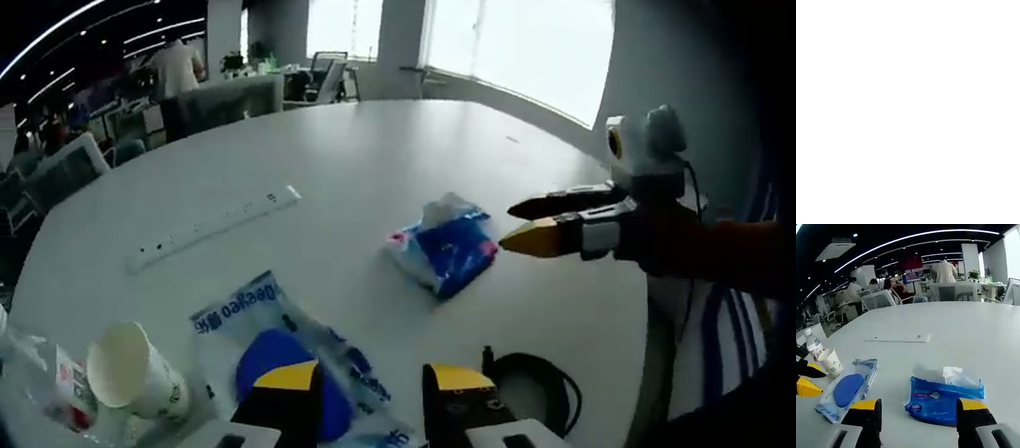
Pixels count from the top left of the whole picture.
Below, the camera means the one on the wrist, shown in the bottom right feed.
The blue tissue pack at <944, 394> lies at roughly 0.18 m from the camera.
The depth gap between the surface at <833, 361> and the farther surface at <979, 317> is 0.21 m.
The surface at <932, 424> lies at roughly 0.17 m from the camera.
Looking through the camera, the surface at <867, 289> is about 2.92 m away.
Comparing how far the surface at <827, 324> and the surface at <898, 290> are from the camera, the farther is the surface at <827, 324>.
